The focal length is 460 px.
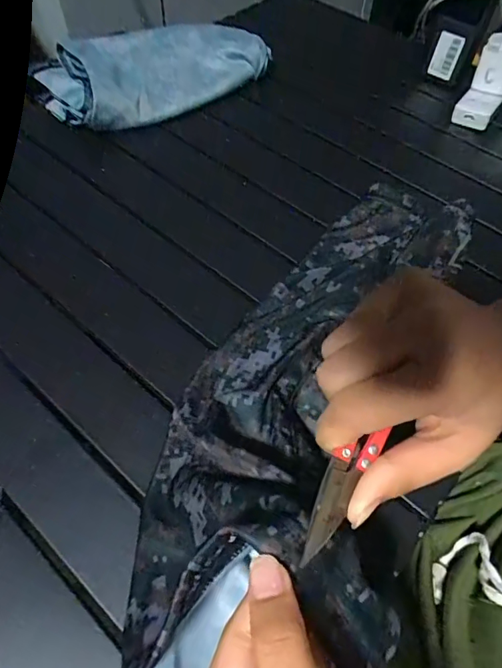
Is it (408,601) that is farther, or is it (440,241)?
(440,241)

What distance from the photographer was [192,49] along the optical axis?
560 millimetres

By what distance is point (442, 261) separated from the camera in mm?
424

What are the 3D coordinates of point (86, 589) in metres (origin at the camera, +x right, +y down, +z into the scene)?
(-0.098, 0.153, 0.276)

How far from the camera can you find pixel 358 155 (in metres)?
0.52

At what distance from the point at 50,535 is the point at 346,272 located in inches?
11.50

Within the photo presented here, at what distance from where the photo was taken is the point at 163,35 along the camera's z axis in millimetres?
549

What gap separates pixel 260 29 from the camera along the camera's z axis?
78.0 centimetres

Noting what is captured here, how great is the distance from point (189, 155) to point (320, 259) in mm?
206

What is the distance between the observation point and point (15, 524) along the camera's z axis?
0.29 metres

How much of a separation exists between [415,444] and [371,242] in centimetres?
27.4

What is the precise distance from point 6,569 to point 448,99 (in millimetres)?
669

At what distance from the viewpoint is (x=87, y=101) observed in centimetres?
48.9

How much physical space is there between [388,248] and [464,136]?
0.24 m

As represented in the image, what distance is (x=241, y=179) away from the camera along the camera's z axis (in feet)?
1.60

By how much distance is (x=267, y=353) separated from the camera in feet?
1.15

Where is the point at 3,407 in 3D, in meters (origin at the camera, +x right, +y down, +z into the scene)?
(-0.178, 0.052, 0.331)

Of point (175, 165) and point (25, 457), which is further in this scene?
point (175, 165)

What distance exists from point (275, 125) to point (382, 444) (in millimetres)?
457

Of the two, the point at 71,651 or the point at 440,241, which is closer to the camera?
the point at 71,651

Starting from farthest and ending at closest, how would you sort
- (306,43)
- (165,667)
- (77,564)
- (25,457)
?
(306,43), (25,457), (77,564), (165,667)

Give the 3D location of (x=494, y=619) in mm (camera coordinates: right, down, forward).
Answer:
(166, 195, 315)

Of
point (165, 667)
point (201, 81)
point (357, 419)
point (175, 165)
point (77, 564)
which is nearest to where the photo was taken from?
point (357, 419)
